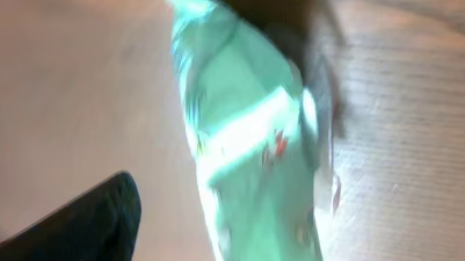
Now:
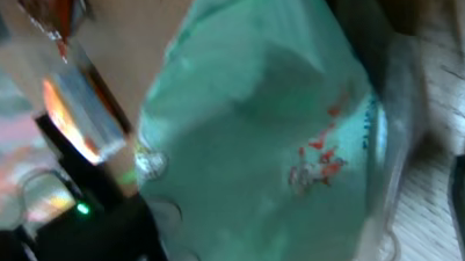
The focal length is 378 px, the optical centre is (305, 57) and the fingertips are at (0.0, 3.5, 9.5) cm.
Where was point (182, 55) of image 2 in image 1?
[207, 87]
